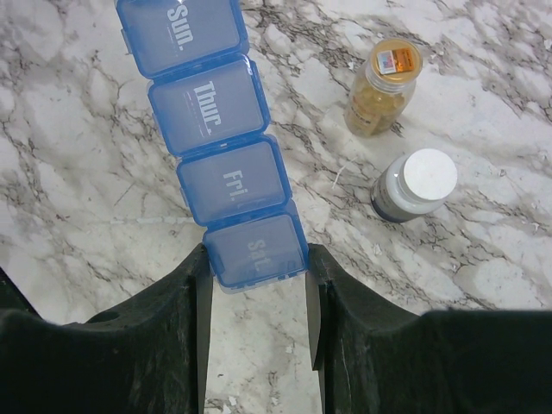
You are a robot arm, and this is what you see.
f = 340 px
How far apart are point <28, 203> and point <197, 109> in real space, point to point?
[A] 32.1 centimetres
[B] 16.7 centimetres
[A] 32.1 centimetres
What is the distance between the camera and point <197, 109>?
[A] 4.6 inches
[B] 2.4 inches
[A] 4.6 inches
